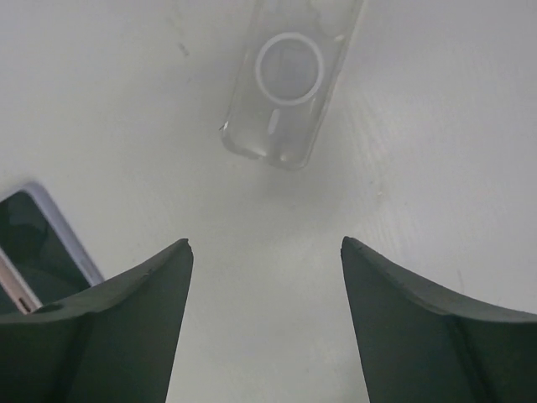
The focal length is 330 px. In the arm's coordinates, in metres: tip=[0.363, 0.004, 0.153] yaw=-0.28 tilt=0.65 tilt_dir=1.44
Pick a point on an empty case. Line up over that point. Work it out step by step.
Empty case: at (289, 79)
Spot straight below the gripper: (287, 186)
Offset right in the picture ~ 0.002 m
Offset up in the picture ~ 0.088 m
Picture right, in the arm's axes = (cos(yaw), sin(yaw)) = (cos(-0.28), sin(-0.28)) = (0.961, -0.276)
Picture up, in the arm's axes = (-sin(yaw), cos(yaw)) = (0.276, 0.961)
Move = offset right * picture right + offset up * picture up = 0.002 * (0.961, -0.276) + 0.088 * (0.276, 0.961) = (0.026, 0.084) m
Target = tip + move = (0.363, 0.004) + (0.026, 0.084) = (0.389, 0.088) m
Length of the move = sqrt(0.026**2 + 0.084**2) = 0.088 m
Lined up already (within 0.02 m)? 0.088 >= 0.02, so no
